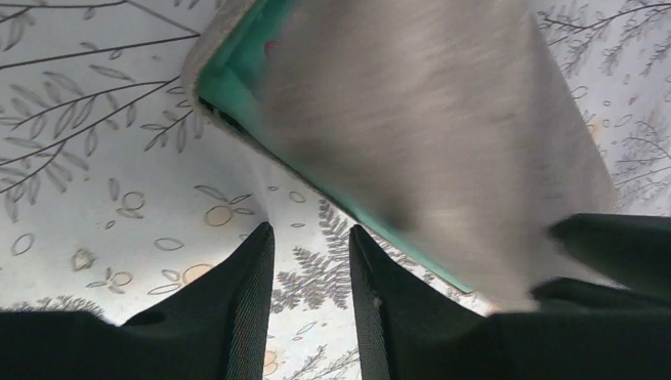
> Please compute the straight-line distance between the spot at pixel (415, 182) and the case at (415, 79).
3.1 cm
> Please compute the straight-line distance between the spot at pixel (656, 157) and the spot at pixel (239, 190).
23.6 cm
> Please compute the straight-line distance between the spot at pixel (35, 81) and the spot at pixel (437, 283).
18.1 cm
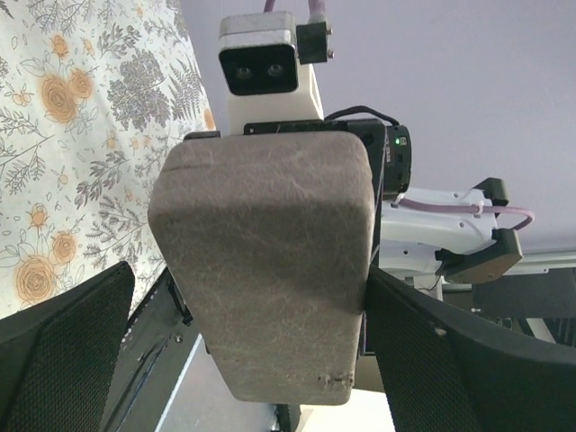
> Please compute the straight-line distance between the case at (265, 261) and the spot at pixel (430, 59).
69.5 cm
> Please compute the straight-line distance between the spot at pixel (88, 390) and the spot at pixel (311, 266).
7.3 cm
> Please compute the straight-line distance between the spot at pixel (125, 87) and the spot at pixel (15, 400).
46.0 cm
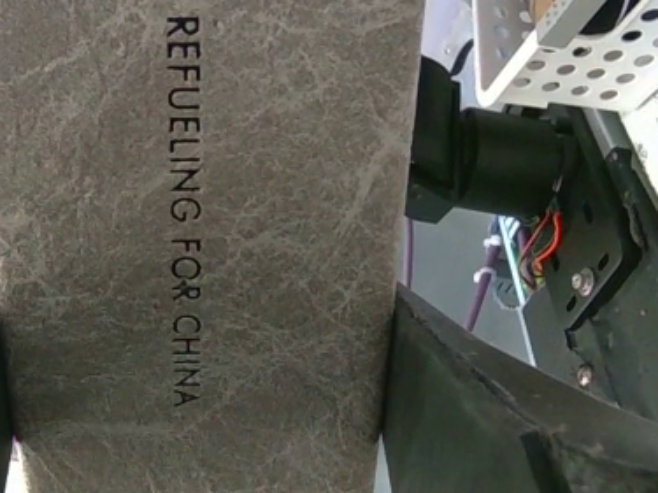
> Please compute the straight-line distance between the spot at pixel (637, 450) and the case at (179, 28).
7.1 cm
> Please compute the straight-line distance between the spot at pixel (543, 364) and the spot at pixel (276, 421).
38.1 cm
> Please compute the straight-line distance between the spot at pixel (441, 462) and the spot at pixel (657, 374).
31.0 cm
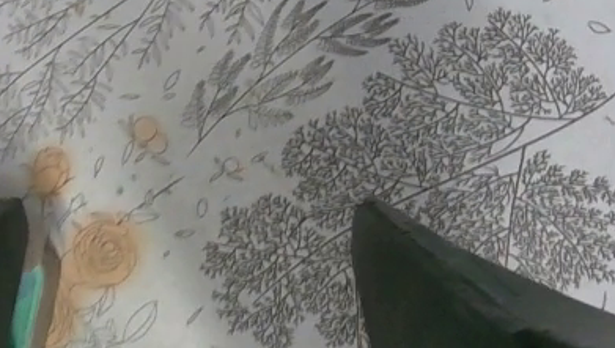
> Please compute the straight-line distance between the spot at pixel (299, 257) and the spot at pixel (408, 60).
8.1 cm
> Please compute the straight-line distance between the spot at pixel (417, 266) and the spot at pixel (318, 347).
15.8 cm
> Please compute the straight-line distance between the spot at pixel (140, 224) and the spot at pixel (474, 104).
13.1 cm
